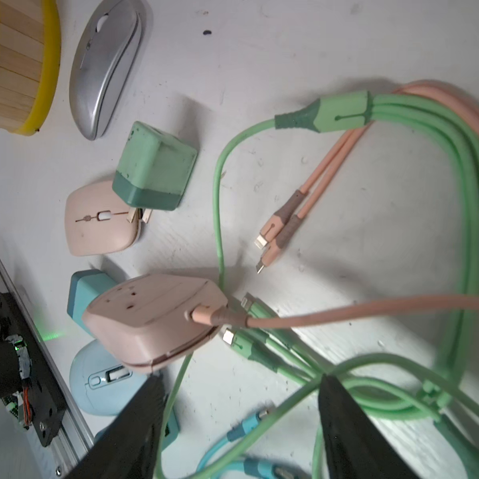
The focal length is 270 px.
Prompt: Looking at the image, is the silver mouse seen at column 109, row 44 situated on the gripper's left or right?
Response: Left.

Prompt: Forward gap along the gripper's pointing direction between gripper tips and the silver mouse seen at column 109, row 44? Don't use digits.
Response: Nineteen centimetres.

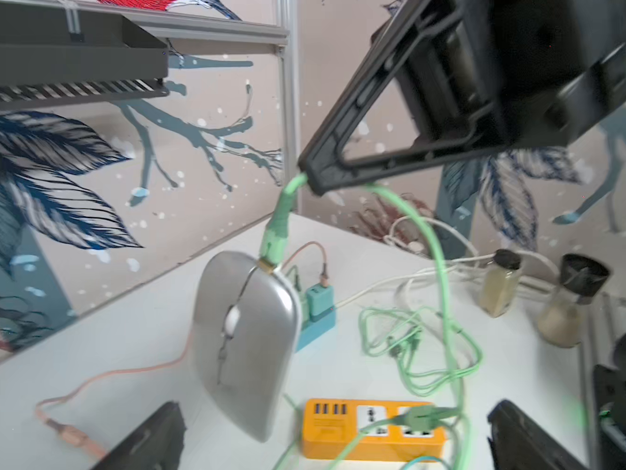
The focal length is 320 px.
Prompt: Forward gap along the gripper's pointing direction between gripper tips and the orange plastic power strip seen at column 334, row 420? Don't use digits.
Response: Seventeen centimetres.

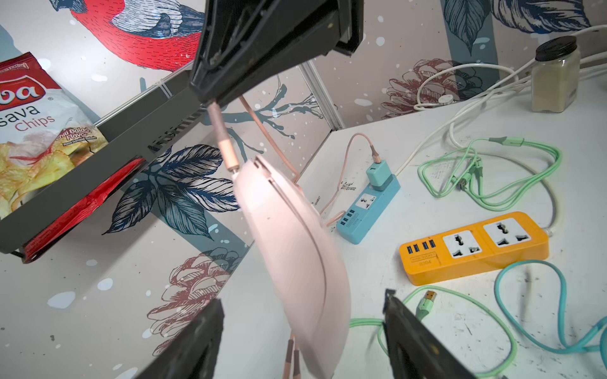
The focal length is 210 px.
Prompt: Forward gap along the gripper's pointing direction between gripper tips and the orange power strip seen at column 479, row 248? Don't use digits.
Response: Fourteen centimetres.

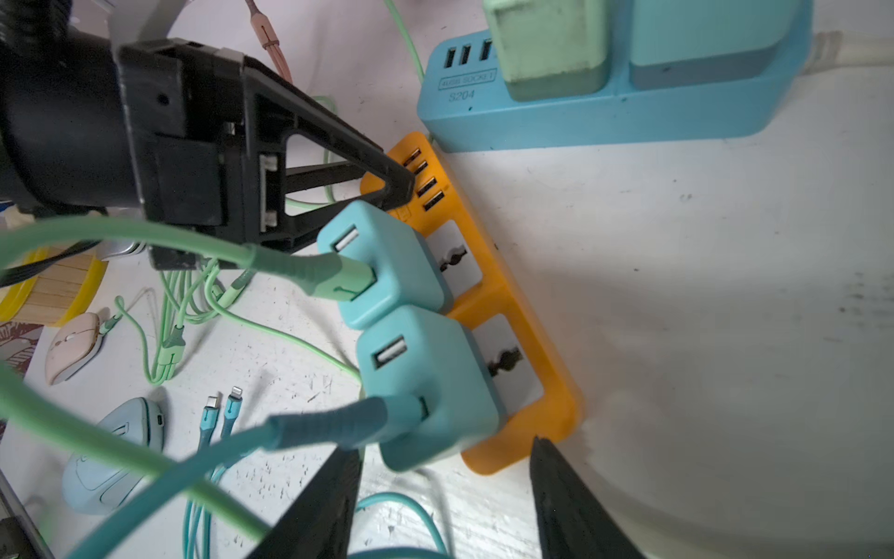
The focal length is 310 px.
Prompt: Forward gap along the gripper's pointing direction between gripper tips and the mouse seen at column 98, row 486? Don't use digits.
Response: Nine centimetres.

